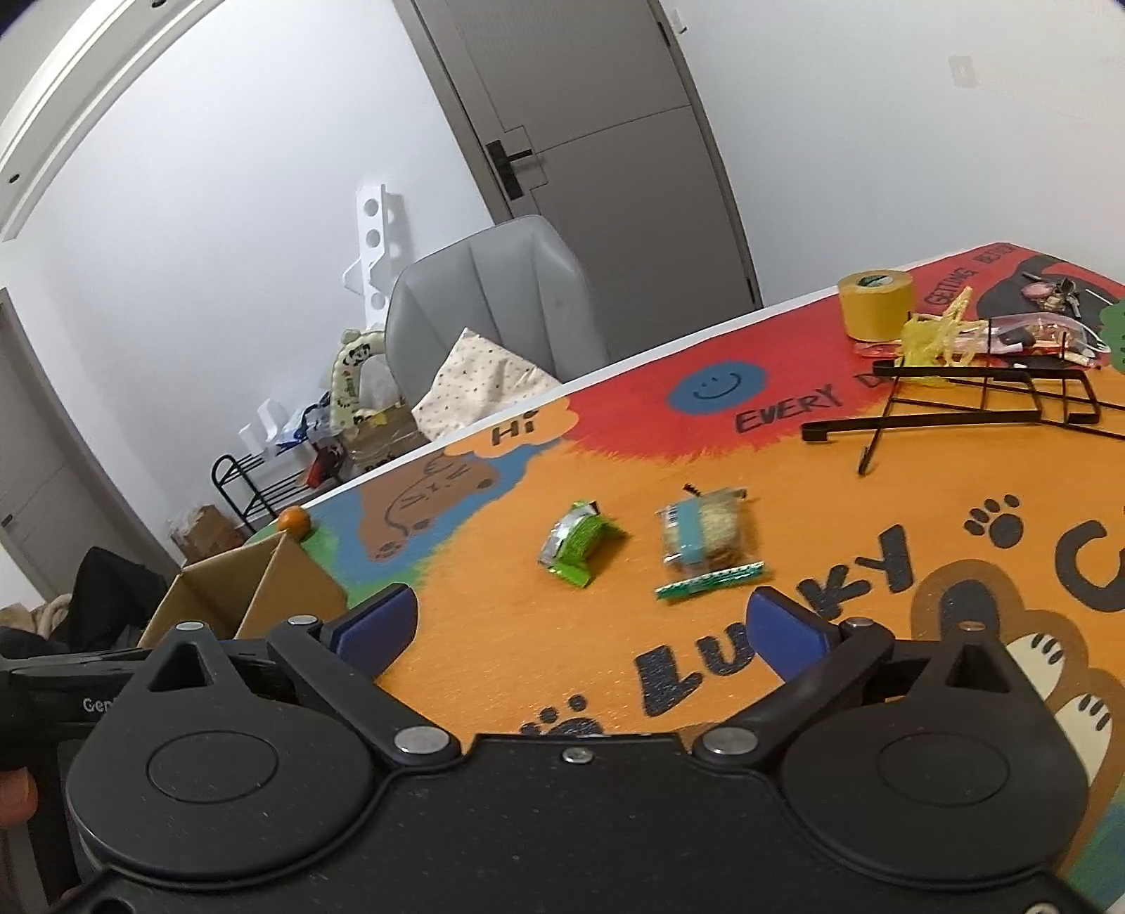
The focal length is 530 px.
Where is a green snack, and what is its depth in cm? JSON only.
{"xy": [571, 541], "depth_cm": 34.5}
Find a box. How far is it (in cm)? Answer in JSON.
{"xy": [228, 595], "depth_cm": 37.8}
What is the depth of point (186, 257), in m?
1.639
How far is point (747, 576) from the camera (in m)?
0.290
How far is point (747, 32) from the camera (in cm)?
99.1
